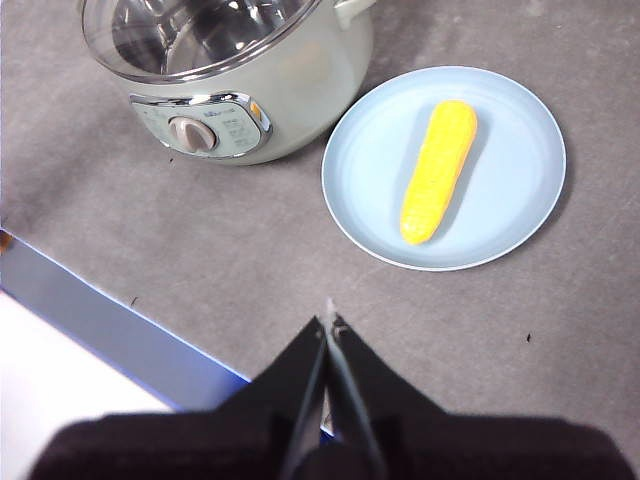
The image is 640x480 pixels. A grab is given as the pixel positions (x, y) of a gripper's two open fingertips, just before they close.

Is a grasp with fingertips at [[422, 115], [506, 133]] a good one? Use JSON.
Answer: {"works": false, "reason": "off_balance"}

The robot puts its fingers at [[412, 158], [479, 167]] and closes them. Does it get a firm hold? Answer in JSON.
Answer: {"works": true}

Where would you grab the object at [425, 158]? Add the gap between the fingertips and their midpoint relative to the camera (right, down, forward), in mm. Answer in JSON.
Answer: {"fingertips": [[406, 175], [471, 187]], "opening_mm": 56, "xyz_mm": [95, -50, 391]}

